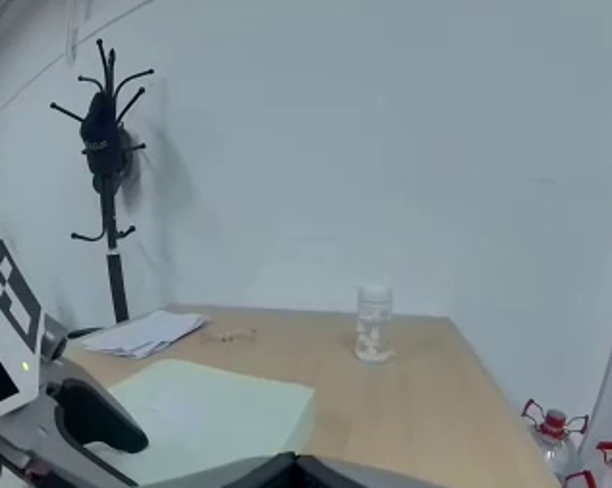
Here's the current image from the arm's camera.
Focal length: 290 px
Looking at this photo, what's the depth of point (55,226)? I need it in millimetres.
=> 1272 millimetres or so.
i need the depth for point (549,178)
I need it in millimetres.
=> It's about 736 millimetres away.
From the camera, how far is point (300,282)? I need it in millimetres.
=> Looks like 935 millimetres.
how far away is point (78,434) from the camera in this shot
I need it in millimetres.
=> Depth: 173 millimetres.
